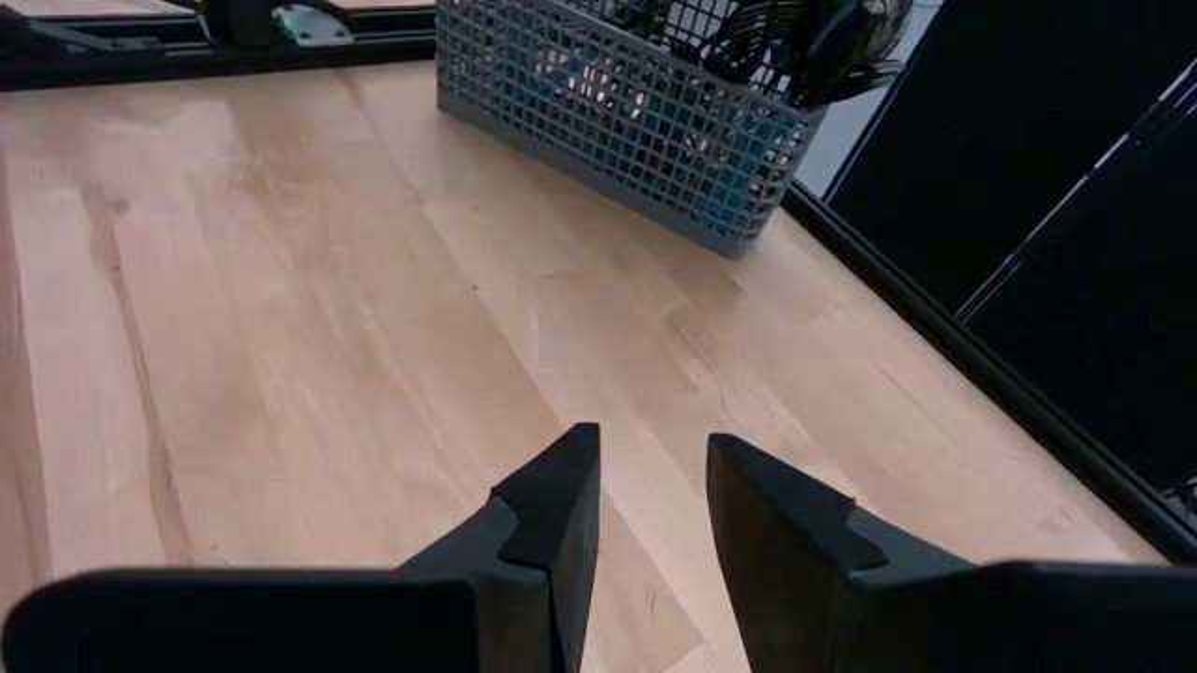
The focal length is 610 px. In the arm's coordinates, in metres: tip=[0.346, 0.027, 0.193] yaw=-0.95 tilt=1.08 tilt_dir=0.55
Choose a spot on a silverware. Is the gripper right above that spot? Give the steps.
Silverware: pixel (786, 45)
Going straight down, the gripper lands: below the picture
Gap right in the picture ≈ 0.115 m
Gap up in the picture ≈ 0.343 m
Picture right, in the arm's axes = (cos(yaw), sin(yaw)) = (cos(-0.95), sin(-0.95)) = (0.582, -0.813)
Picture up, in the arm's axes = (-sin(yaw), cos(yaw)) = (0.813, 0.582)
Move = gap right * picture right + gap up * picture up = 0.115 * (0.582, -0.813) + 0.343 * (0.813, 0.582) = (0.346, 0.106) m
New position = tip + move = (0.346, 0.027) + (0.346, 0.106) = (0.692, 0.133) m
Length of the move = sqrt(0.346^2 + 0.106^2) = 0.362 m
Lined up (within 0.02 m)? 0.362 >= 0.02, so no
